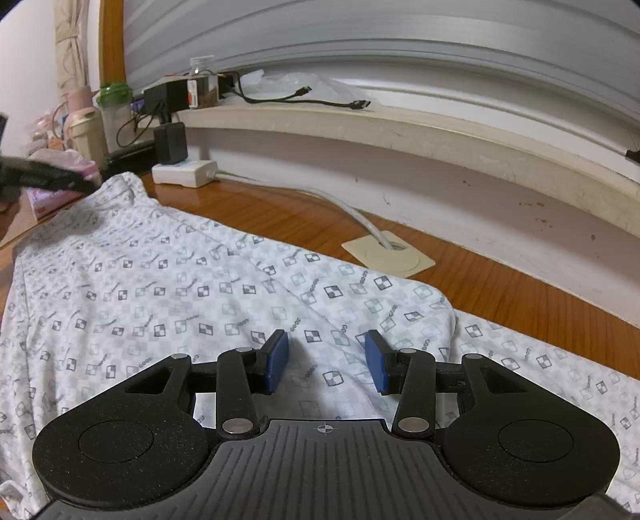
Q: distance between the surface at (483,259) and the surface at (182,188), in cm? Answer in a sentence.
The straight-line distance between the surface at (483,259) and the surface at (182,188) is 40.9 cm.

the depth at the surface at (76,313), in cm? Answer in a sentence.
The surface at (76,313) sits 15.0 cm from the camera.

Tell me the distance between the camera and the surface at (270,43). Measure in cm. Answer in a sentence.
The surface at (270,43) lies at roughly 39.0 cm from the camera.

